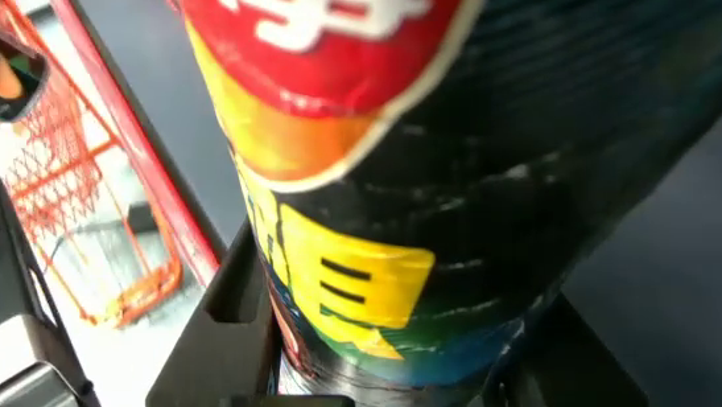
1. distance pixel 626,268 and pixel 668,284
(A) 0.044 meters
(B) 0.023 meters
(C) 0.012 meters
B
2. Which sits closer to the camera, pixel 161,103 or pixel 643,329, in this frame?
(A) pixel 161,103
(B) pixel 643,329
B
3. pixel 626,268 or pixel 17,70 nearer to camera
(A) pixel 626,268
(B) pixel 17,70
A
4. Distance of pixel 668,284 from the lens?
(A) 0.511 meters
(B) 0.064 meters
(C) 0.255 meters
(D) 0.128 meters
C
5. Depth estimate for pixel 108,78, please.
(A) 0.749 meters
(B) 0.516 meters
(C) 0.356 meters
C
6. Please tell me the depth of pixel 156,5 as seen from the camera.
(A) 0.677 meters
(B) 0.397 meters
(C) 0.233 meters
B
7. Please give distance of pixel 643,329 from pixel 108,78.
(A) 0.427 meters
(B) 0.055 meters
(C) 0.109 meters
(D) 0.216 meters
A
